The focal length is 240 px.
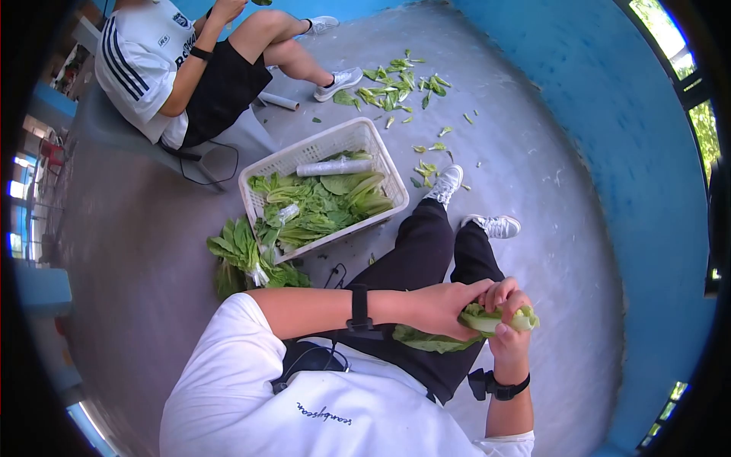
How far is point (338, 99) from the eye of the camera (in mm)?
1104

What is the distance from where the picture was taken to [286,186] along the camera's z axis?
919mm

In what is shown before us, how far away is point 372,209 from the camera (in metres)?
0.922

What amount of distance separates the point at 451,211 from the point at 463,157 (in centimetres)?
28.3

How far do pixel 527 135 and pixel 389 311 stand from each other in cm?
144.9

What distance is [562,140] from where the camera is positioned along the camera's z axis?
1.182 metres

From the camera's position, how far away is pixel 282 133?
107.1 centimetres

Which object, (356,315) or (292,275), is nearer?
(356,315)

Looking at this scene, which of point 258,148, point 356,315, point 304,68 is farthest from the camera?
point 258,148

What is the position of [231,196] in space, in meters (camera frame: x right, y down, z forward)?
(-0.702, -0.106, 1.050)

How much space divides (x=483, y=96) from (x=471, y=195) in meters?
0.640

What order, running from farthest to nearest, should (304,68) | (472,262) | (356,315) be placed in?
1. (304,68)
2. (472,262)
3. (356,315)

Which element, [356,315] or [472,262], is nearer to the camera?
[356,315]

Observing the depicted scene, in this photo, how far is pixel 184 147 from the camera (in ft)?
1.918

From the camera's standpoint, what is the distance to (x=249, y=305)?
10.77 inches

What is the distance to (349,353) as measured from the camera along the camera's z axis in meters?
0.395

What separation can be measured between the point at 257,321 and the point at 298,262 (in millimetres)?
771

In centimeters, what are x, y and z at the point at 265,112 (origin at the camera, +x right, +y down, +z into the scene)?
(-55.2, -56.1, 108.0)

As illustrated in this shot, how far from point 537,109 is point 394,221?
1.322 meters

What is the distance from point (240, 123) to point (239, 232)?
401 mm

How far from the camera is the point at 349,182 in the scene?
2.990 ft

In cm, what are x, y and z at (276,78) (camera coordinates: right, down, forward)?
(-52.5, -78.9, 109.4)
